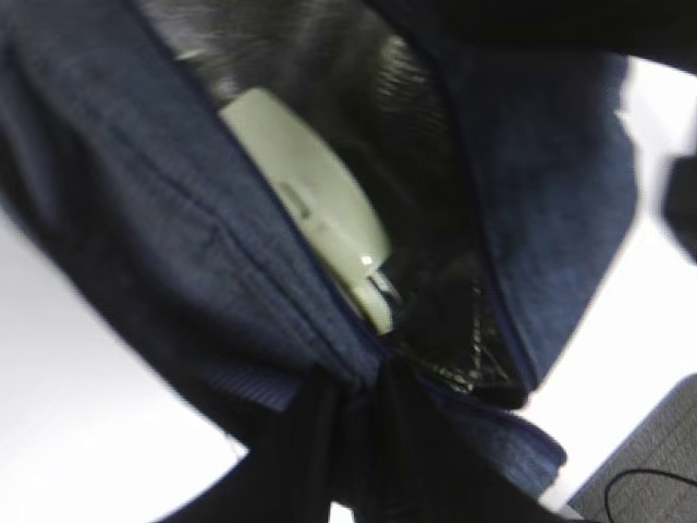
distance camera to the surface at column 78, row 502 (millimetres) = 267
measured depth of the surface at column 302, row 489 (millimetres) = 69
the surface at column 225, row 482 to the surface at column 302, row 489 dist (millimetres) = 10
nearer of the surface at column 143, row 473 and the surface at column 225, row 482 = surface at column 225, row 482
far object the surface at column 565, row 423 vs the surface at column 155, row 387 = surface at column 565, row 423
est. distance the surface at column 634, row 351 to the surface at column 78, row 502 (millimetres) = 362
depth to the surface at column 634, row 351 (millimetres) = 387
